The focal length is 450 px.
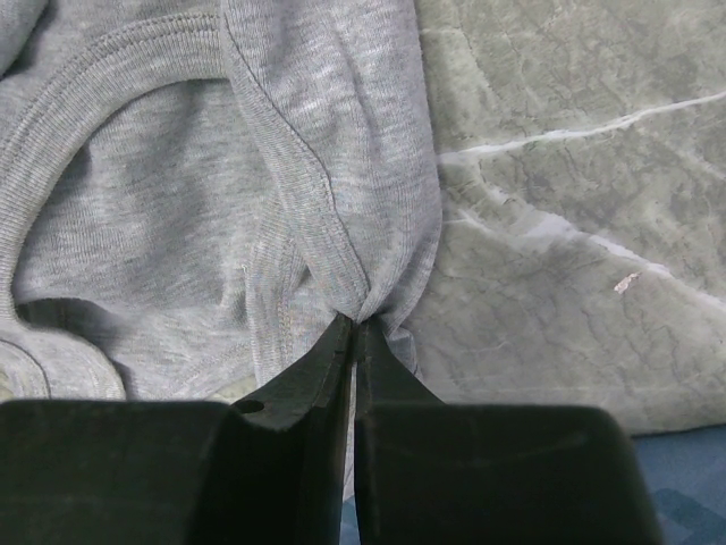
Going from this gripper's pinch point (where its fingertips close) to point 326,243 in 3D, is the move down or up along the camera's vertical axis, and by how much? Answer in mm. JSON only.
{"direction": "up", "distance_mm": 26}

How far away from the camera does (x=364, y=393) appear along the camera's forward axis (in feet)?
0.273

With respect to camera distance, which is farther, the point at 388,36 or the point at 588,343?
the point at 588,343

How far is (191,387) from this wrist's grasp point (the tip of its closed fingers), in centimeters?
7.7

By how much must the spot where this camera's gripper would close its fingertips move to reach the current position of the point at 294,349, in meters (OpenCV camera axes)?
(-0.022, 0.010, 0.009)

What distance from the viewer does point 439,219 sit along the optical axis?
5.06 inches

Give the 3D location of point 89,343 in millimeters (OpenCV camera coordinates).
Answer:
(-103, 27, 161)

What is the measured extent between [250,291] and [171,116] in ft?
0.192

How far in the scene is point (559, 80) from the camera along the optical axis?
0.111 m

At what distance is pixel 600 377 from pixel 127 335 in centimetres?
17.0

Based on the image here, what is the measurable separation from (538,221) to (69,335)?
6.32 inches

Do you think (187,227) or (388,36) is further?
(187,227)

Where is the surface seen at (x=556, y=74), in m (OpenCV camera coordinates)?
(0.046, -0.049, 0.111)

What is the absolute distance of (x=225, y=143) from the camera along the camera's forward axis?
129 millimetres

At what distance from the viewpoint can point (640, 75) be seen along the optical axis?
4.27 inches

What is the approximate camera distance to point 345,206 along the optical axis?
4.77 inches

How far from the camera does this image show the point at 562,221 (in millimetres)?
128

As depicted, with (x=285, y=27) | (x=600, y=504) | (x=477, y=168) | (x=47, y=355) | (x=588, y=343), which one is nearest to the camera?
(x=600, y=504)

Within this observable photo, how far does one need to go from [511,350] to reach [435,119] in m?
0.080

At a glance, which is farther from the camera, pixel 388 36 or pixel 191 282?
pixel 191 282

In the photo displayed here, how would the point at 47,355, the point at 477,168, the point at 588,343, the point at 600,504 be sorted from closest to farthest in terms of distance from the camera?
the point at 600,504 → the point at 477,168 → the point at 588,343 → the point at 47,355

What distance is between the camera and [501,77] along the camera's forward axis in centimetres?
11.3

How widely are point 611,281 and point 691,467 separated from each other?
0.076 metres

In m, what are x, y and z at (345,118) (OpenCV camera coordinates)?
(-0.006, -0.037, 0.109)

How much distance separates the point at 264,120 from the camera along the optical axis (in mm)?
109

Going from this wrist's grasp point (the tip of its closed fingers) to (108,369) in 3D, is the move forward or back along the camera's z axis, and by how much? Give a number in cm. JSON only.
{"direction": "forward", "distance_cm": 2.0}

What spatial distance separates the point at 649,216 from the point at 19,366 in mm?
230
